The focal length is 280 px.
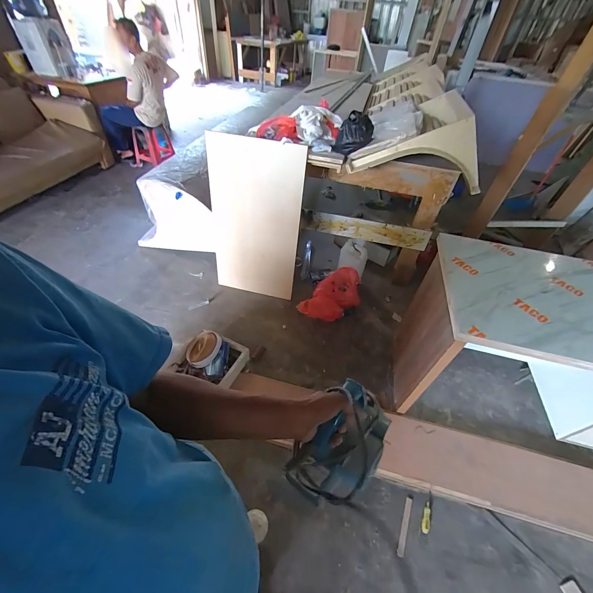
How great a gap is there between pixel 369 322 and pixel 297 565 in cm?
130.3

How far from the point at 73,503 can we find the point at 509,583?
162.5 centimetres

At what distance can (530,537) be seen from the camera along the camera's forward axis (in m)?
1.172

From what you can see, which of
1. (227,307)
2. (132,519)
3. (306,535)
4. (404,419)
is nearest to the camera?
(132,519)

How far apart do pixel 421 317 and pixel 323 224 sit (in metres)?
0.945

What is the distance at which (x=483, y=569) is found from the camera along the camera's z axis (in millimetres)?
1080

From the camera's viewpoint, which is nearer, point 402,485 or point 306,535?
point 306,535

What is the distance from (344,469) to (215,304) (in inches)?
65.33

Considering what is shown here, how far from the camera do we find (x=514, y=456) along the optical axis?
133.9 centimetres

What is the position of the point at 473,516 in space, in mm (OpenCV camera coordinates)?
(756, 939, 1188)

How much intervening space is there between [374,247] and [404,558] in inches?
72.06

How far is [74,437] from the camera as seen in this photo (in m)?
0.180

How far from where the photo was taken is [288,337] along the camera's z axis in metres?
1.789

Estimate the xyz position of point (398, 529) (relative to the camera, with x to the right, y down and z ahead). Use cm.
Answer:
(41.4, 95.0, 113.7)

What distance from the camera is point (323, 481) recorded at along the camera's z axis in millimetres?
461

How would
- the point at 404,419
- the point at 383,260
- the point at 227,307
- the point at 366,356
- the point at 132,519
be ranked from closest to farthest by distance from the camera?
the point at 132,519, the point at 404,419, the point at 366,356, the point at 227,307, the point at 383,260

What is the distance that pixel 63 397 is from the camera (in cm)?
18.5

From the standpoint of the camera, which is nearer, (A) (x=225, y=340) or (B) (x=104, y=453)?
(B) (x=104, y=453)

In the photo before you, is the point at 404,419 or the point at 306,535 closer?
the point at 306,535

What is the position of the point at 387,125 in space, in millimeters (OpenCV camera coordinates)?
(519, -982, 1597)

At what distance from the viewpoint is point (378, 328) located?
1889 mm

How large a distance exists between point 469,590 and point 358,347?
110.5cm

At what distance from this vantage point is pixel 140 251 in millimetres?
2405
